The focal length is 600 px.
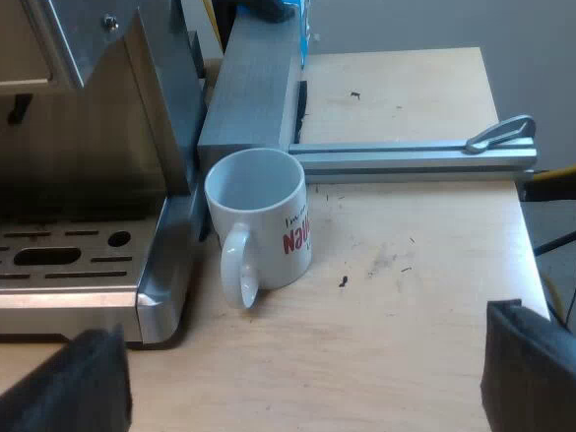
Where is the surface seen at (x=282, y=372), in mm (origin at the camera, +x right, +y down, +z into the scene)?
(-4, 120, 457)

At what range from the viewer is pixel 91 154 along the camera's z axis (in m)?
0.517

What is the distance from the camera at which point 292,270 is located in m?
0.511

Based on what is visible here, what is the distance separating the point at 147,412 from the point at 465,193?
350 mm

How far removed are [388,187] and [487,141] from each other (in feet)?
0.339

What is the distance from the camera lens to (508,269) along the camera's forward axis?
0.508 m

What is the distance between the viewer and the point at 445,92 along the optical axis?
28.26 inches

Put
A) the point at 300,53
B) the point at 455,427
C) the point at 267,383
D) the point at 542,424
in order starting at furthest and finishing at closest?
the point at 300,53 → the point at 267,383 → the point at 455,427 → the point at 542,424

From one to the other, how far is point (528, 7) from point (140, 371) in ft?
4.056

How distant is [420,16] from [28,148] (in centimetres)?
110.0

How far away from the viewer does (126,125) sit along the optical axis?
0.492 metres

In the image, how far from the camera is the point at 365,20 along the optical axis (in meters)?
1.417

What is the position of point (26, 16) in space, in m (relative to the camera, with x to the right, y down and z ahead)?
(-0.134, -0.102, 0.313)

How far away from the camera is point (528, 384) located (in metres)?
0.091

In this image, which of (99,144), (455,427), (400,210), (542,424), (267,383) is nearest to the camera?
(542,424)

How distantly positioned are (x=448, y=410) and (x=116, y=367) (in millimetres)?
366

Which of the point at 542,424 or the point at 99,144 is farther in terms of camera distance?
the point at 99,144

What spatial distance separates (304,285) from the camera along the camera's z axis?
518 mm

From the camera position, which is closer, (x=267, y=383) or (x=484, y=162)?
(x=267, y=383)

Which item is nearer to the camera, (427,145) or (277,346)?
(277,346)

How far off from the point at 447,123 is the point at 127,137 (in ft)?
1.162

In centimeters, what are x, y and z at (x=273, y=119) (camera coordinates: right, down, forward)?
(-1.4, -9.1, 56.6)

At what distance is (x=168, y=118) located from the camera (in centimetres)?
48.6
